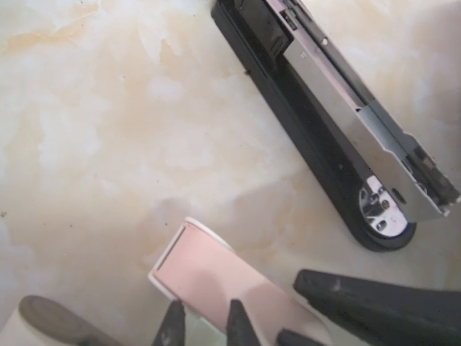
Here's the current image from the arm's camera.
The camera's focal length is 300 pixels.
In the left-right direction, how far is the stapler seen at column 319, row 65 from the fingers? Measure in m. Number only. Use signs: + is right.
+0.06
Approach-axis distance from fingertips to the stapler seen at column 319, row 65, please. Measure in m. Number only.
0.08
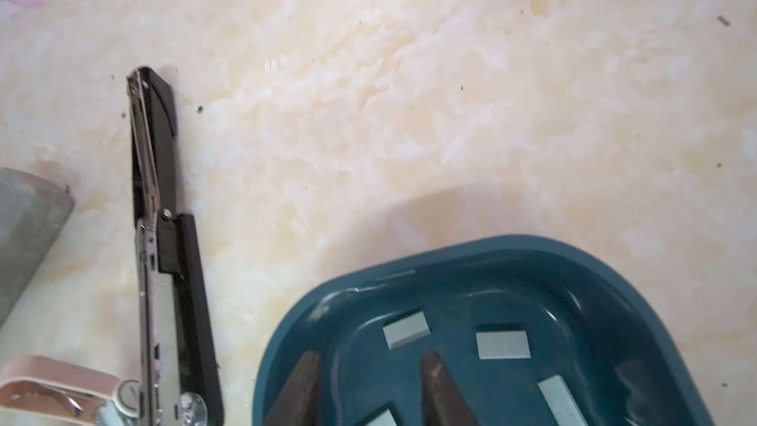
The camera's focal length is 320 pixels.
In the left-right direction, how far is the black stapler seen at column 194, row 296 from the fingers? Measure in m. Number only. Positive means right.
-0.12
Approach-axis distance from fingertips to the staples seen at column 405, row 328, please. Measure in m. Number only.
0.07
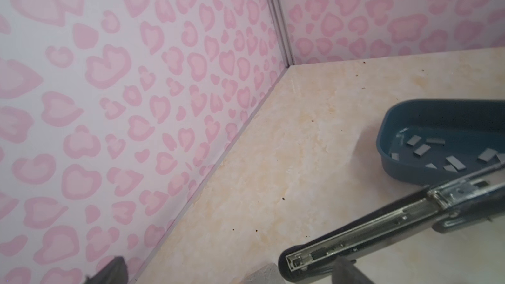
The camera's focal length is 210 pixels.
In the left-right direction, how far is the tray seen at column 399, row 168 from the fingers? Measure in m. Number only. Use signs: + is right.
+0.31
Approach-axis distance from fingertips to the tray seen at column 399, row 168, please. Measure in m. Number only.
0.25
